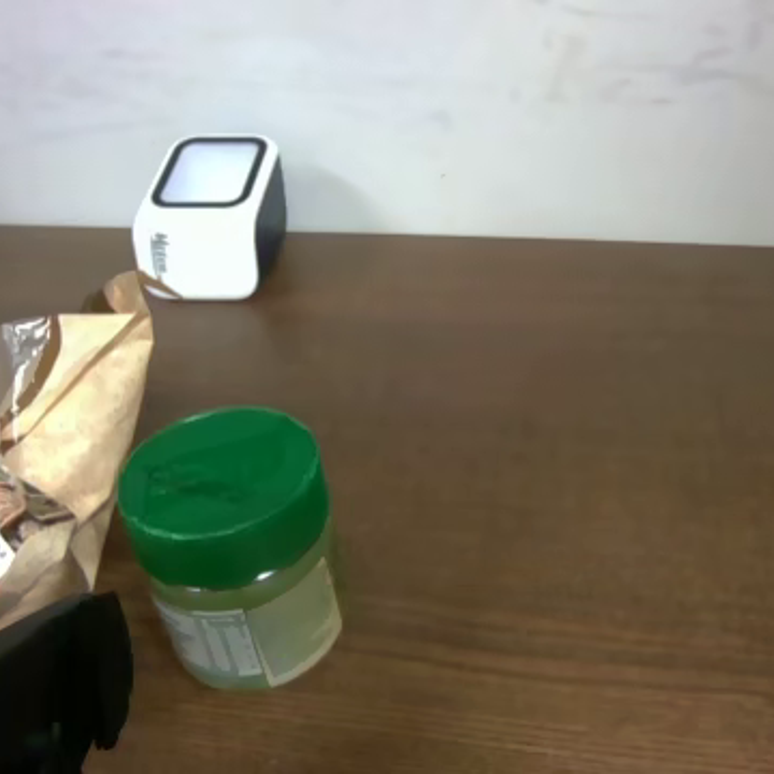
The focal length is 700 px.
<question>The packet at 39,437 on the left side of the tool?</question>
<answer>yes</answer>
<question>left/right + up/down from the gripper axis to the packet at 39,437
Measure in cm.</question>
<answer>left 15.9cm and down 5.8cm</answer>
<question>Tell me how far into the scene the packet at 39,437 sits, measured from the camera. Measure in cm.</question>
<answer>about 26.5cm</answer>
